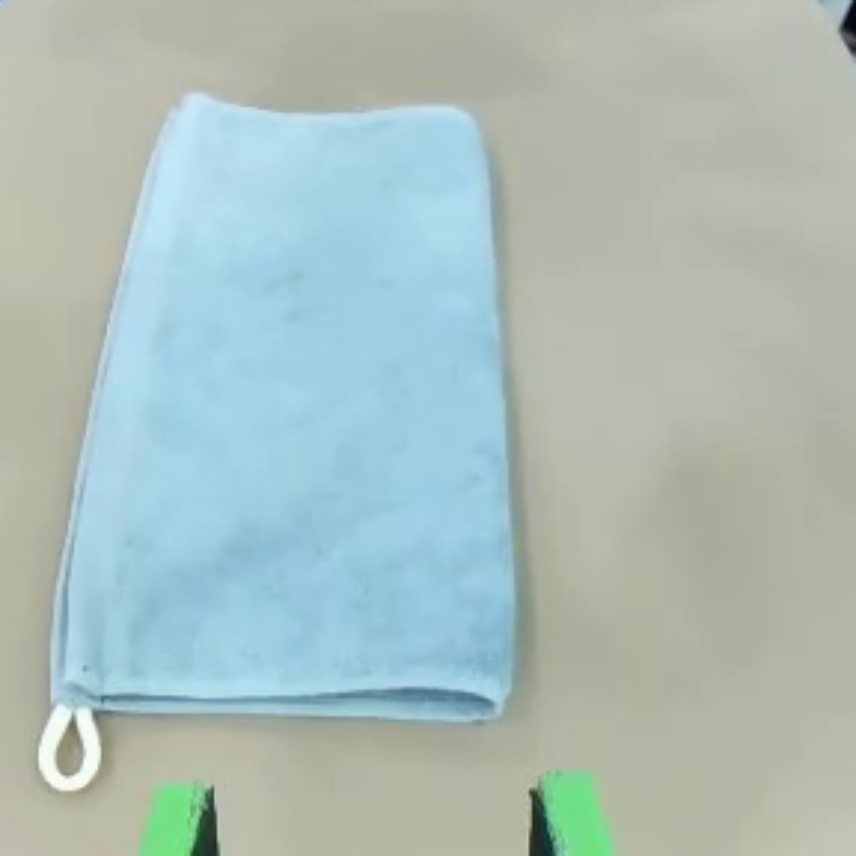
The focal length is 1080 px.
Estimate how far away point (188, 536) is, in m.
0.419
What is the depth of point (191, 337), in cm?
47.2
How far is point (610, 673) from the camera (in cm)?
41.3
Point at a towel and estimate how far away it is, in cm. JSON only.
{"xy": [298, 462], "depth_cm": 44.5}
